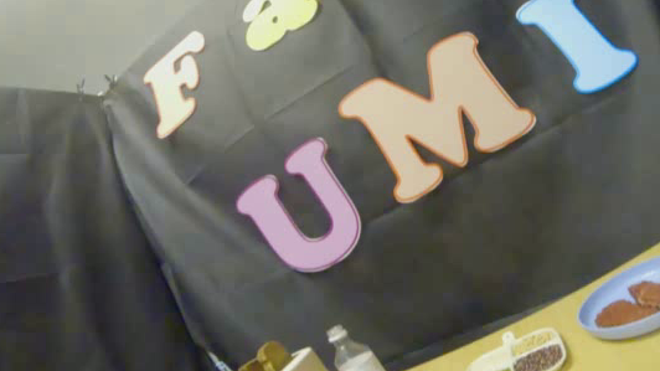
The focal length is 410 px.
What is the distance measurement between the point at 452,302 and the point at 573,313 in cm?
33.7

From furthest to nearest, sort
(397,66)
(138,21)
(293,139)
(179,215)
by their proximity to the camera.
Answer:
1. (138,21)
2. (179,215)
3. (293,139)
4. (397,66)

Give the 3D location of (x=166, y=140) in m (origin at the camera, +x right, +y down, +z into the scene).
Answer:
(-0.519, -0.171, 1.206)

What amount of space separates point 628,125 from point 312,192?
73.3 cm

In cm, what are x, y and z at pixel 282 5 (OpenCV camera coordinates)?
(-16.8, -59.0, 106.3)

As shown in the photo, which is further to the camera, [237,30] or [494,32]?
[237,30]

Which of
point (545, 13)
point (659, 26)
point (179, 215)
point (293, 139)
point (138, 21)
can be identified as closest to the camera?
point (659, 26)

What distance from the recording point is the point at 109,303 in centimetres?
93.2

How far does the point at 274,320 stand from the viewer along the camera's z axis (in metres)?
1.027

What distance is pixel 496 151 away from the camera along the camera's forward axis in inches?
31.44

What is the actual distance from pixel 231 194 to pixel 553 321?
33.95 inches

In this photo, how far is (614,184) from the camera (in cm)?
66.3

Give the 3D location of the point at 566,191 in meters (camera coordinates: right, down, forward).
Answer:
(0.472, 0.003, 0.723)

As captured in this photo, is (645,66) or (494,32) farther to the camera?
(494,32)

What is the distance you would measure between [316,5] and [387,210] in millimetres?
662

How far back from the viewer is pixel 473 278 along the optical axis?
82.2 centimetres

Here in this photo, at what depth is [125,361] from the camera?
33.26 inches

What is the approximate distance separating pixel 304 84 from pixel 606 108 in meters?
0.705

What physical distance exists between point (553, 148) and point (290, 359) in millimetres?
703

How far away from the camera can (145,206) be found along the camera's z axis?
1185 mm

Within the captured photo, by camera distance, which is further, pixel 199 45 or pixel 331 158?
pixel 199 45

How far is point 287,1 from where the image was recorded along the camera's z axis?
105.6 centimetres

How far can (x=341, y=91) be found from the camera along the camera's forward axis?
0.963 m
